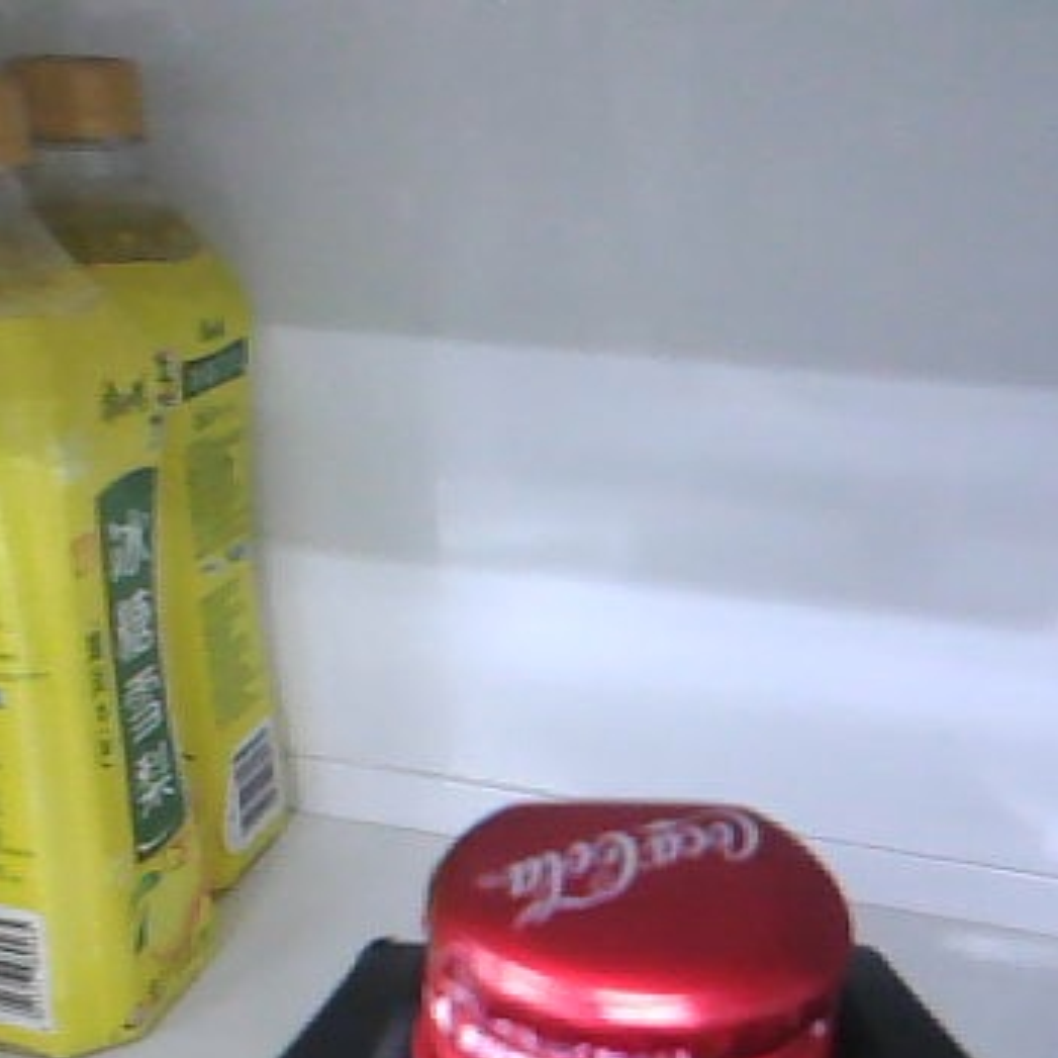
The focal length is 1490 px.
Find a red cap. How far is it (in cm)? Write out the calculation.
Pixel: (638, 956)
Opposite edges: (427, 987), (831, 1025)
Apparent span = sqrt((831 - 427)^2 + (1025 - 987)^2) = 406 px
Actual span: about 2.5 cm
Depth = focal length * actual span / apparent span = 1490 * 2.5 / 406 = 9.2 cm
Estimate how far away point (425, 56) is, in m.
0.362
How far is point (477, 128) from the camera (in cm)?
36.7
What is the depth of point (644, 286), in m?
0.373
